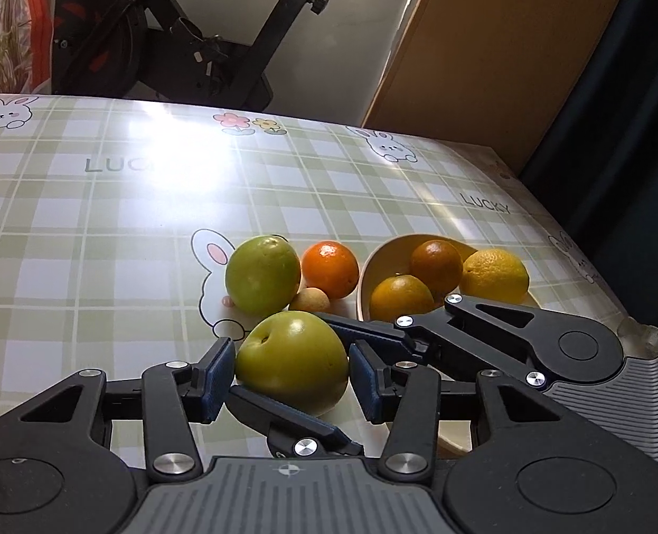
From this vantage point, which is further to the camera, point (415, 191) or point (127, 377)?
point (415, 191)

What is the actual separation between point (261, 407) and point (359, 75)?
1309mm

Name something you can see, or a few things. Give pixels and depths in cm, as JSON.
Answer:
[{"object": "checked tablecloth", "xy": [34, 215], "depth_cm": 22.0}, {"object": "green apple", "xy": [293, 362], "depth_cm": 13.9}]

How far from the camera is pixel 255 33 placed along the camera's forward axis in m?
1.112

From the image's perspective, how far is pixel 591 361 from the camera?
124 millimetres

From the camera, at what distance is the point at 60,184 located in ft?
0.810

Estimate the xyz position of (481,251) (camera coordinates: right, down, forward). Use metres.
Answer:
(0.121, -0.011, 0.299)

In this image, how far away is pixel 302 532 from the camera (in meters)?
0.047

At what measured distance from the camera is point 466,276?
29.5 cm

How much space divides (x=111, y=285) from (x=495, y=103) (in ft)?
2.144

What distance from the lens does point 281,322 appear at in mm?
148

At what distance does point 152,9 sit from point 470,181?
89.6cm

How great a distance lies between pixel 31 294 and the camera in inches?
7.28

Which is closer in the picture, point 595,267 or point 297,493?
point 297,493

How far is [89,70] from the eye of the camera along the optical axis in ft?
2.927

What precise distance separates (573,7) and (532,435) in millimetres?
711

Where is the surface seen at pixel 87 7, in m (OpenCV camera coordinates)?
(-0.644, -0.718, 0.762)

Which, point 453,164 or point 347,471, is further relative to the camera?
point 453,164
